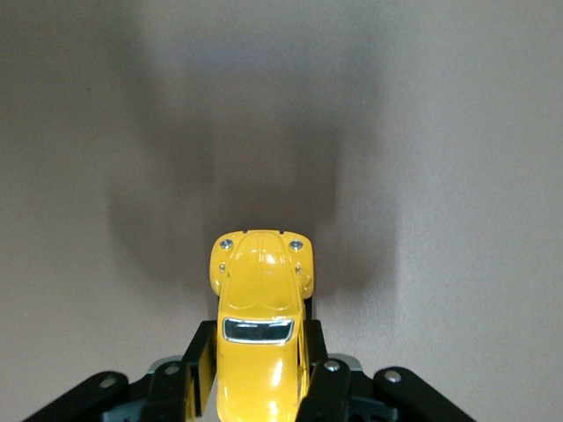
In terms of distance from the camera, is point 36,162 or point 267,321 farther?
point 36,162

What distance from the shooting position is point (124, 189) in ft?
0.556

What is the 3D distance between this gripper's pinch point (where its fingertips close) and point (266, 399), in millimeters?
37

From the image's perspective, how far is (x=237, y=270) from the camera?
13.8 centimetres

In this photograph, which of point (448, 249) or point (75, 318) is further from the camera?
point (75, 318)

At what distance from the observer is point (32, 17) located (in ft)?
0.528

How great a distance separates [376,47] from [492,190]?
8.3 centimetres

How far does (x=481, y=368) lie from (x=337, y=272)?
87 millimetres

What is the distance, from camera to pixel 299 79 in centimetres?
15.5

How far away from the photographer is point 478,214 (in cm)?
15.7

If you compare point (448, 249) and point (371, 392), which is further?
point (448, 249)

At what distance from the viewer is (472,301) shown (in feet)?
0.535

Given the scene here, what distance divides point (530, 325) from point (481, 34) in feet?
0.447

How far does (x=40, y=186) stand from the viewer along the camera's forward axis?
0.568 feet

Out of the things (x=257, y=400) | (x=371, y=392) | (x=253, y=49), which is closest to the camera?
(x=371, y=392)

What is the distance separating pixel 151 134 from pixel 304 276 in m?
0.100

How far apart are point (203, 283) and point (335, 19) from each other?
139mm

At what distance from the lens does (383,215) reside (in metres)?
0.161

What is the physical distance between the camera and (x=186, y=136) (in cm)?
16.3

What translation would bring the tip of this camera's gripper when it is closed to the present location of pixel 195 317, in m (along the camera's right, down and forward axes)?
(-0.035, -0.005, 0.012)

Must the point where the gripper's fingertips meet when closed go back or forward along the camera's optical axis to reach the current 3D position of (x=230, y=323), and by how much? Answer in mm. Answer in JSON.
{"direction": "back", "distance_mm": 31}

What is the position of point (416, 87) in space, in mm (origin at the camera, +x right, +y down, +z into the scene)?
(59, -56, 151)

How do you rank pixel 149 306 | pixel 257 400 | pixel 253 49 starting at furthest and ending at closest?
pixel 149 306 → pixel 253 49 → pixel 257 400

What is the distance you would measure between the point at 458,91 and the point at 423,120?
1.9 cm

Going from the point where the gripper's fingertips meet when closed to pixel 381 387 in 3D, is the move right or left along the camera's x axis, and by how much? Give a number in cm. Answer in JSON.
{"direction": "right", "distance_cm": 4.1}

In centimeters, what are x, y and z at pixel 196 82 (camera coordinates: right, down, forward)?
(-4.1, -6.1, 15.9)

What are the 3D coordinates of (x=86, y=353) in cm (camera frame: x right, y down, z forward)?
(-10.8, 7.7, 18.4)
